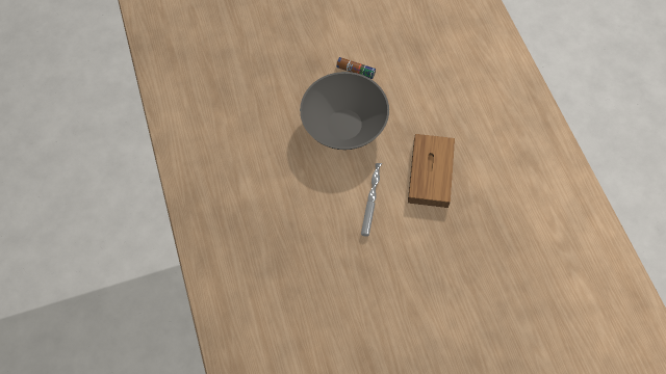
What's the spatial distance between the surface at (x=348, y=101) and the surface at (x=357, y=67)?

50 mm

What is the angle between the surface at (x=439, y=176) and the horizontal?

0 degrees

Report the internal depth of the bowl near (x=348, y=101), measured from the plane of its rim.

37 mm

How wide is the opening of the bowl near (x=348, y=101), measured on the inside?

103 mm

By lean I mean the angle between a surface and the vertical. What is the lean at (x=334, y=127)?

89 degrees

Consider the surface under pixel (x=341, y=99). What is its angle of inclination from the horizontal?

43 degrees

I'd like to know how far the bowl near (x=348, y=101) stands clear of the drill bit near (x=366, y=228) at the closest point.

29 mm

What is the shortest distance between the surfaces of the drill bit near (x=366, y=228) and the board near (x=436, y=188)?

36 mm

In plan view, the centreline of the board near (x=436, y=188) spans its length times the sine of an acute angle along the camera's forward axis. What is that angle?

82 degrees

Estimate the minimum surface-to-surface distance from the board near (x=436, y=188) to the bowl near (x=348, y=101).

40 mm

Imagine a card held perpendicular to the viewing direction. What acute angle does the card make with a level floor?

24 degrees

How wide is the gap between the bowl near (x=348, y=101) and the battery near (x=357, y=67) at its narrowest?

31 mm

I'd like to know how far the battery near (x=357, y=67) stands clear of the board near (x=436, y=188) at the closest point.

101 mm

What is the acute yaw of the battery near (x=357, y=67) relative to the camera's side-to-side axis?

22 degrees

